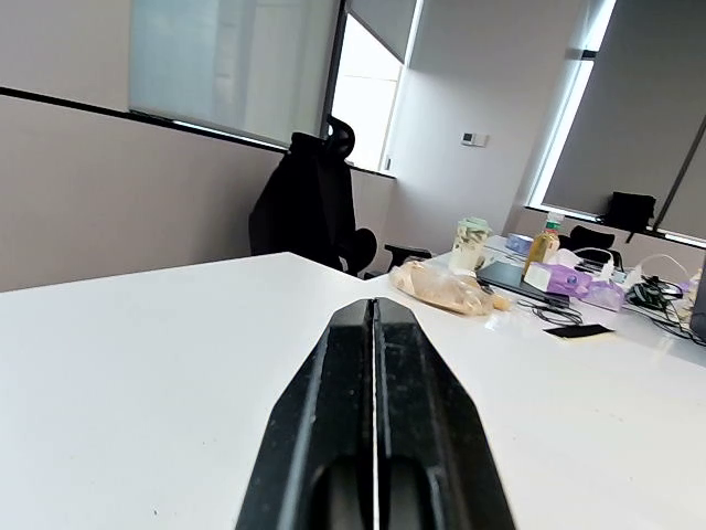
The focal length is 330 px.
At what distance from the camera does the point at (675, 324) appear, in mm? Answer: 897 mm from the camera.
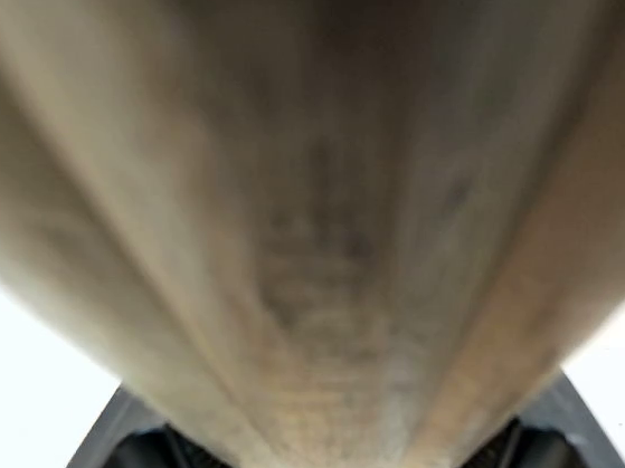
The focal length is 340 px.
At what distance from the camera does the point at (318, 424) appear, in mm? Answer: 56 mm from the camera.
